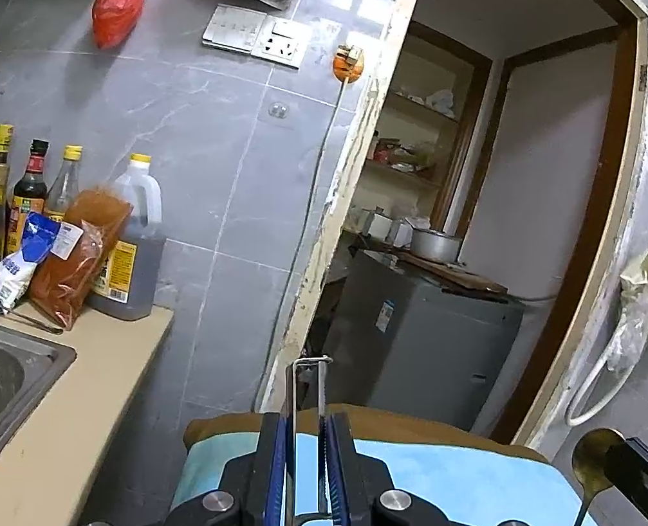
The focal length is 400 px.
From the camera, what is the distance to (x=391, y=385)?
118.6 centimetres

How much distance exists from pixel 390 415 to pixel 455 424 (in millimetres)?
971

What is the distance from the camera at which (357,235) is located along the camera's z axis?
195.8cm

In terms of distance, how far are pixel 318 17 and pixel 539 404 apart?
1.038 m

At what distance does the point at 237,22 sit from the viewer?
1.869 feet

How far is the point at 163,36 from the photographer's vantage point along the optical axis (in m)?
0.560

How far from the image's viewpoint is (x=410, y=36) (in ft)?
6.008

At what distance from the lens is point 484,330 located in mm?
1227

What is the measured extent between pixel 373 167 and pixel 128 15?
1.662m

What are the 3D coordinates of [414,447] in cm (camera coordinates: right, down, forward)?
(11.3, 22.0, 43.5)

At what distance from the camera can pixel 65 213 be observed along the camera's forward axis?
21.05 inches

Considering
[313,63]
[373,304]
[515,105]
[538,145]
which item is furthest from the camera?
[515,105]

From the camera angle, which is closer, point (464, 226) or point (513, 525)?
point (513, 525)

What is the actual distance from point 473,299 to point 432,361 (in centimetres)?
23.6

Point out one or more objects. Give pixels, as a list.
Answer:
- gold spoon (591, 458)

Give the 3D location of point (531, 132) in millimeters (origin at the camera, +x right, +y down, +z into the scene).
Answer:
(906, -605, 1511)

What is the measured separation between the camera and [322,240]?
69.2 cm

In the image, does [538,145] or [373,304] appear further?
[538,145]
